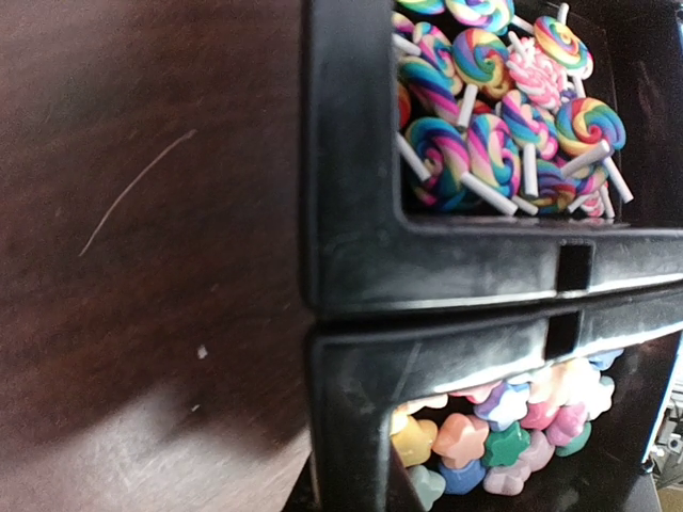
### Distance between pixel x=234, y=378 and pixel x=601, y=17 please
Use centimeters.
23.0cm

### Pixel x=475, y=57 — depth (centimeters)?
9.3cm

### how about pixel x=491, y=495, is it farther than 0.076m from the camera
yes

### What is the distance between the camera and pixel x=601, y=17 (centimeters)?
11.4cm

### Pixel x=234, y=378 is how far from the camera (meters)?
0.128m

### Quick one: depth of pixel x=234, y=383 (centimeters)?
12.8cm

